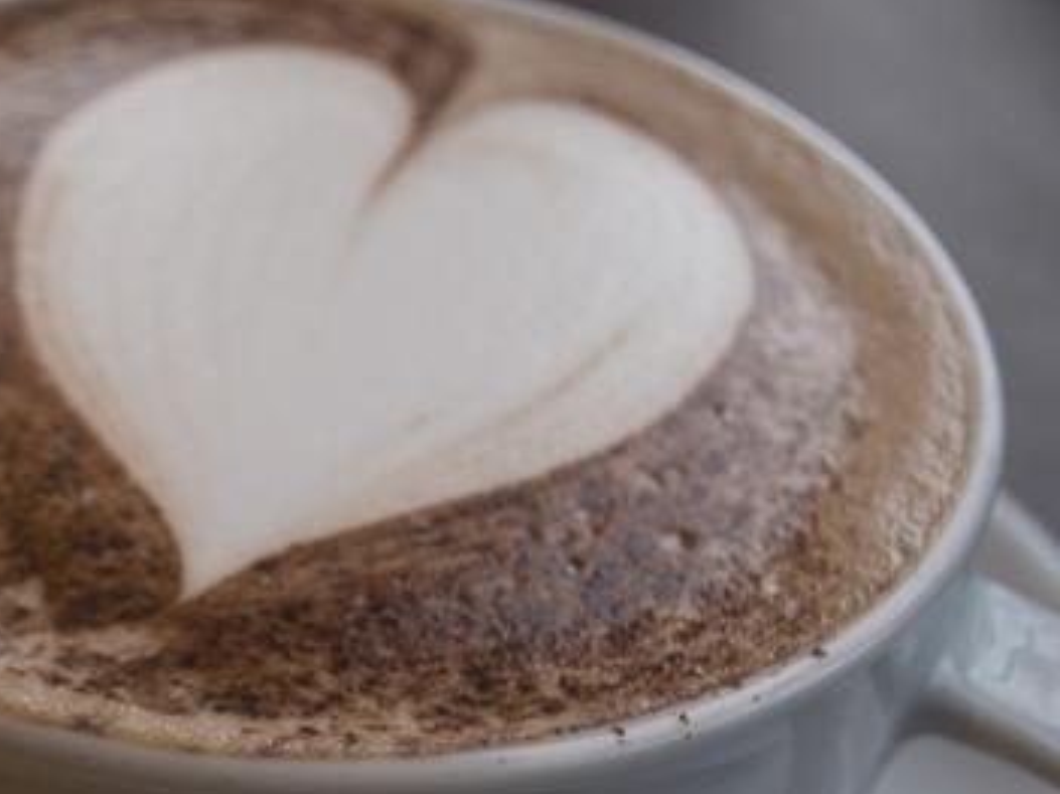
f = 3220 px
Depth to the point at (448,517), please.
The camera sees the point at (448,517) at a depth of 20.8 centimetres.
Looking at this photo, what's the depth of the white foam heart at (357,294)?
The white foam heart at (357,294) sits 22.8 centimetres from the camera.
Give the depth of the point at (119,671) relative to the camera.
Relative to the camera, the point at (119,671) sits at a depth of 19.2 centimetres.
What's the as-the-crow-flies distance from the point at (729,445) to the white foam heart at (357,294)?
The real-world distance between the point at (729,445) and the white foam heart at (357,294) is approximately 2.9 centimetres.
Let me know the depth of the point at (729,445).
The photo places the point at (729,445) at a depth of 21.5 centimetres.
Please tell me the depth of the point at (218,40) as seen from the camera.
The distance from the camera to the point at (218,40) is 25.9 centimetres.
